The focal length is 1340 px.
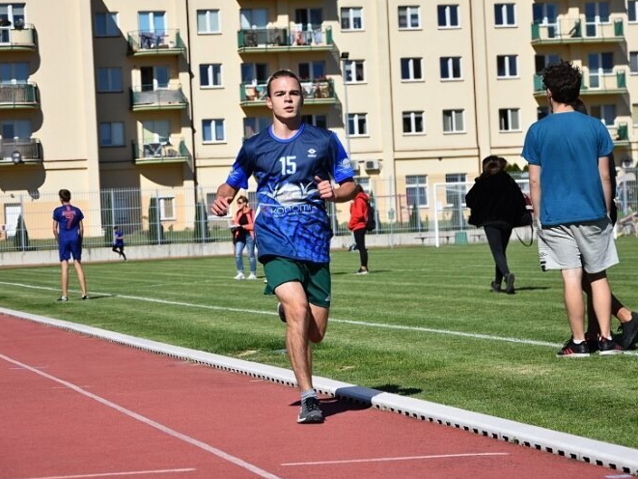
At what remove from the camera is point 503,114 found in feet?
247

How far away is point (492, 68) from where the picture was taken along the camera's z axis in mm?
74588

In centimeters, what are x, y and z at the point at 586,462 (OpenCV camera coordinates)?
(137, 114, 685)

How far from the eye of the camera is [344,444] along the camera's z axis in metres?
7.76

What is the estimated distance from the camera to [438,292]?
20.9 meters

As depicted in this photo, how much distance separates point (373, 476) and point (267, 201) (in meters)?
2.60

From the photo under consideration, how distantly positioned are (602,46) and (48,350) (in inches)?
2568

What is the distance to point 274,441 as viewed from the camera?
7945 millimetres

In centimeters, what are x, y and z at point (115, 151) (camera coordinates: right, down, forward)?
(-1100, -477, 7220)

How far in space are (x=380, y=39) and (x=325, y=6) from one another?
11.7 feet

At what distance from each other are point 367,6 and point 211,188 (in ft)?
47.3

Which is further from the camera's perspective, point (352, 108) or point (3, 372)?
point (352, 108)

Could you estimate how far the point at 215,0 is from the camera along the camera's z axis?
7231 centimetres

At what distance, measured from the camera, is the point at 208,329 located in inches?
638

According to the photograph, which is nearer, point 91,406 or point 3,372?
point 91,406

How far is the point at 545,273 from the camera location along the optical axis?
25146mm

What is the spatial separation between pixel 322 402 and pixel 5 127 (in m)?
62.6

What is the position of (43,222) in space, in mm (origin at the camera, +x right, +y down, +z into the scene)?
(-11795, -724, 57321)

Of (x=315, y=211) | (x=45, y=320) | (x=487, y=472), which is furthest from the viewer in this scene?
(x=45, y=320)

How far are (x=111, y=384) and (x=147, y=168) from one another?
62.0 metres

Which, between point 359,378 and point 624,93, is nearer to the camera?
point 359,378

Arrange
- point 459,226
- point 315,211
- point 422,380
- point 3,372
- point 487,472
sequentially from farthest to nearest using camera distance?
point 459,226, point 3,372, point 422,380, point 315,211, point 487,472

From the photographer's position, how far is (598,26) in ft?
247
